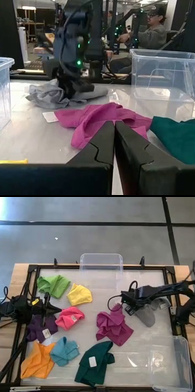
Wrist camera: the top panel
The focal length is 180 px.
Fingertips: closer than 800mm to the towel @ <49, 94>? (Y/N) Y.
